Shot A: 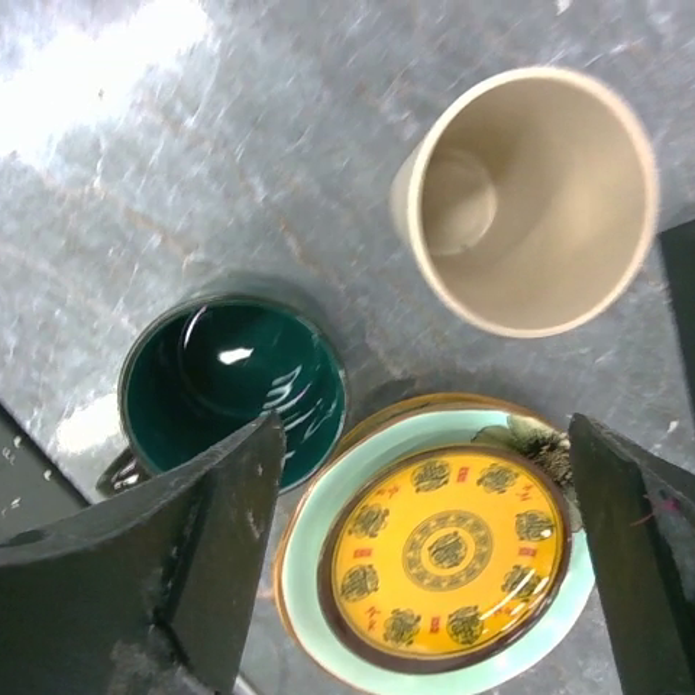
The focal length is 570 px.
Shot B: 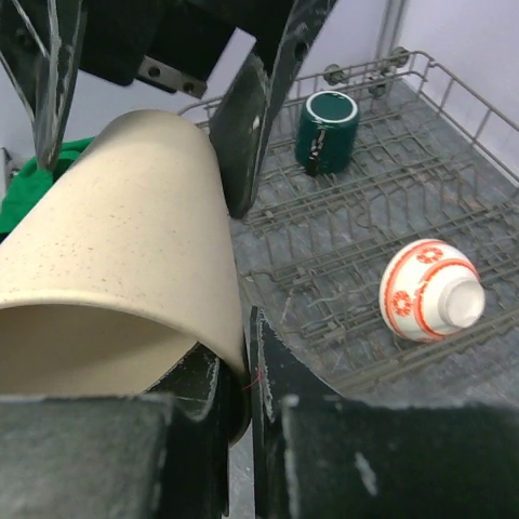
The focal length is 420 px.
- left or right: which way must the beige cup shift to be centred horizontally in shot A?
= left
